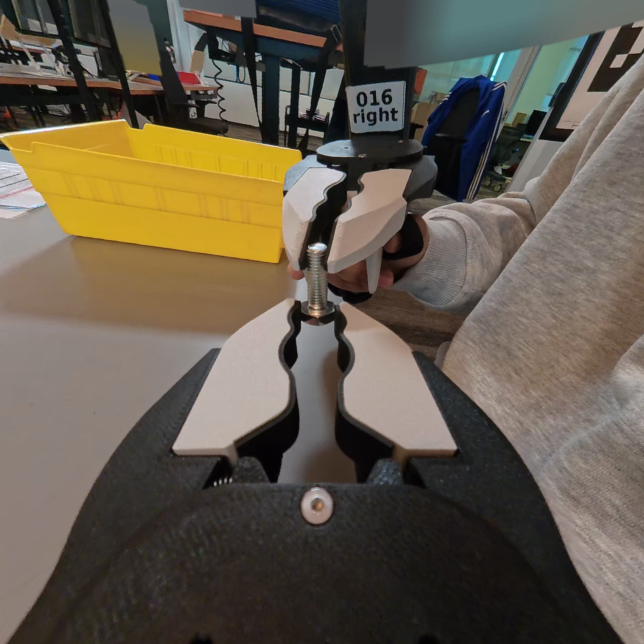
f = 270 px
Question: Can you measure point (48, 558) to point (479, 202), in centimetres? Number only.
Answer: 42.4

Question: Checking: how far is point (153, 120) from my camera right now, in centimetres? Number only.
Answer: 323.8

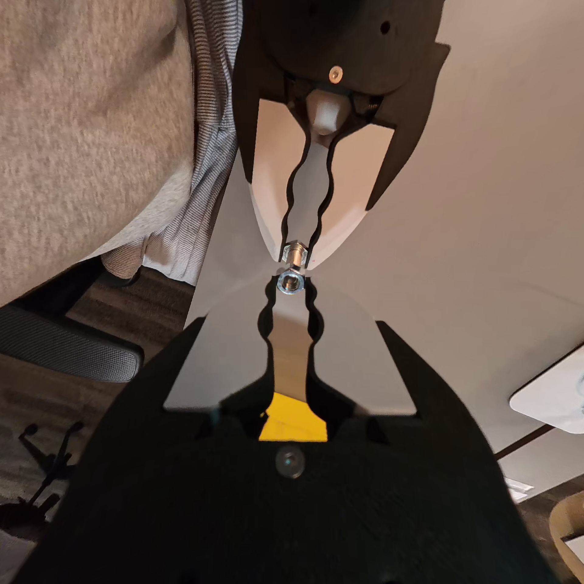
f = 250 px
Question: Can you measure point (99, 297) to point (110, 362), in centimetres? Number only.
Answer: 113.9

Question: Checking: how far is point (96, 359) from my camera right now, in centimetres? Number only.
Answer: 32.3

